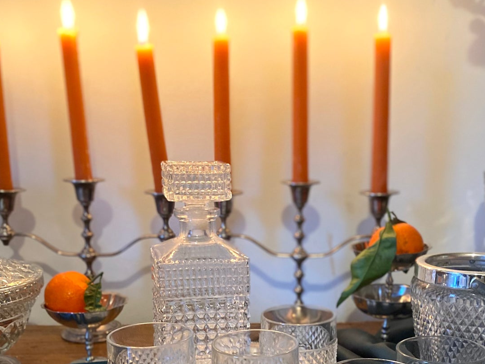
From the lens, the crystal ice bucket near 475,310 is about 95.4 cm away.
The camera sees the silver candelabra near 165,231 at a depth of 121.4 cm.
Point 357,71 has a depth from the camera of 125.5 cm.
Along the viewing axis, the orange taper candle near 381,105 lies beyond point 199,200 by 22.7 cm.
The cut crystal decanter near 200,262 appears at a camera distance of 95.0 cm.
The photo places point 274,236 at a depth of 130.6 cm.
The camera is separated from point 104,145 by 125.6 cm.
